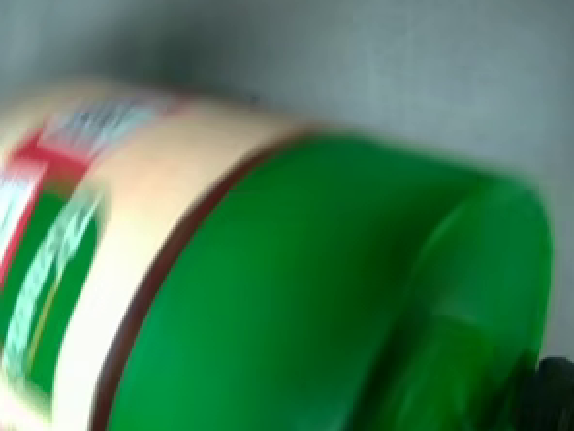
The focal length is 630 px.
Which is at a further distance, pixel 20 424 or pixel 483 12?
pixel 483 12

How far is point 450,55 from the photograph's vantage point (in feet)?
0.451

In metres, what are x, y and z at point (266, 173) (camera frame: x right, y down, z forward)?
(-0.003, -0.005, 0.081)

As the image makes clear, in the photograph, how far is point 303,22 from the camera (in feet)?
0.442

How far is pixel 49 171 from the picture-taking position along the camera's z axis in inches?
3.52

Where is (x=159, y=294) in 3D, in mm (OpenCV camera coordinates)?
(-15, 9, 75)

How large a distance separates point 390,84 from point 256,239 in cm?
7.6

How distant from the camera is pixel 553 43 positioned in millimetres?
137

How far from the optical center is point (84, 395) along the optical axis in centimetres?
7.8

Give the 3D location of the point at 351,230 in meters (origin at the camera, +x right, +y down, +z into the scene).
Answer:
(0.008, 0.002, 0.076)

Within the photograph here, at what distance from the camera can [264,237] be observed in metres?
0.076

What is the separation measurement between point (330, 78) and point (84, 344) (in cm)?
8.4

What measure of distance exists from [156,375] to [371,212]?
0.105ft

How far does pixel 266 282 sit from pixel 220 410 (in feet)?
0.050

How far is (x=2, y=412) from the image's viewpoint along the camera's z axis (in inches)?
3.39

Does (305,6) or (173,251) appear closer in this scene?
(173,251)

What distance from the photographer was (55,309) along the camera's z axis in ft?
0.267

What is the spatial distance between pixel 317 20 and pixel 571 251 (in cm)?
7.9

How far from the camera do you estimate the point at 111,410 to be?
0.076 m
